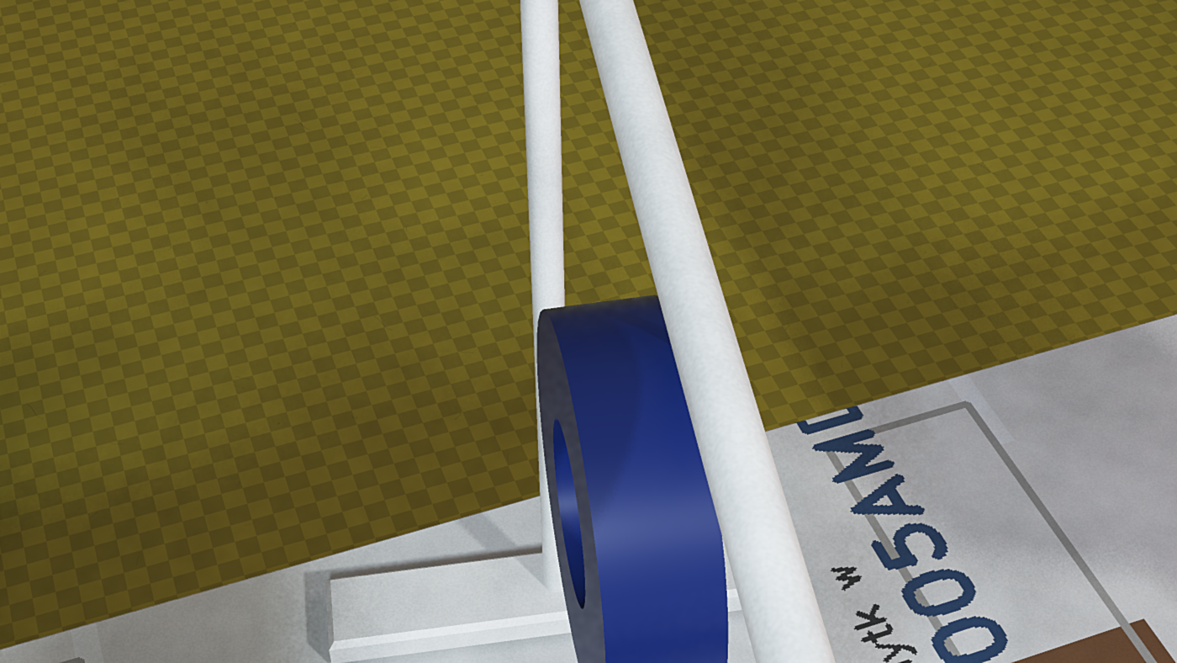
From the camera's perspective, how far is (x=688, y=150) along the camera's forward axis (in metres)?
1.96

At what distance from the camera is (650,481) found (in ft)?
0.84

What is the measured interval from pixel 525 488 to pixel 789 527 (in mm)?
1393

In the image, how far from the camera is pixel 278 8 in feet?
7.10

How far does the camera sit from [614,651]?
26.0cm

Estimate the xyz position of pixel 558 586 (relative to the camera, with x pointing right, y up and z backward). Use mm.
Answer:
(-10, -88, -597)

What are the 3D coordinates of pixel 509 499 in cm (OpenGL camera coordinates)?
(-7.3, -15.5, -159.8)

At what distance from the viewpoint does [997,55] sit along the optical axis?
6.838 ft

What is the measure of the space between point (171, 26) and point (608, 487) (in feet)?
6.54

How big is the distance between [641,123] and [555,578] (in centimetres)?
33.6

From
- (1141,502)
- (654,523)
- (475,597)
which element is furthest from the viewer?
(1141,502)

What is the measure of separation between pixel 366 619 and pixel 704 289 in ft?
1.21

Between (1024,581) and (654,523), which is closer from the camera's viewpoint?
(654,523)

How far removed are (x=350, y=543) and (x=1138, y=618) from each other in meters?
1.04

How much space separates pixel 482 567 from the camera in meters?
0.61

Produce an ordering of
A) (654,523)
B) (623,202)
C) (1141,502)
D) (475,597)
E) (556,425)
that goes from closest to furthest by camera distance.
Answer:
1. (654,523)
2. (556,425)
3. (475,597)
4. (1141,502)
5. (623,202)

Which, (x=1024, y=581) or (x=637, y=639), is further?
(x=1024, y=581)

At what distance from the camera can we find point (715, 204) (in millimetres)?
1892

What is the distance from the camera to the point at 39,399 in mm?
1692

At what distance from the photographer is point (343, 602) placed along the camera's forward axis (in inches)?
23.49

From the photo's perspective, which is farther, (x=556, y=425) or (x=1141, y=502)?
(x=1141, y=502)

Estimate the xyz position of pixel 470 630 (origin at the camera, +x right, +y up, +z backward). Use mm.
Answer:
(-40, -102, -590)
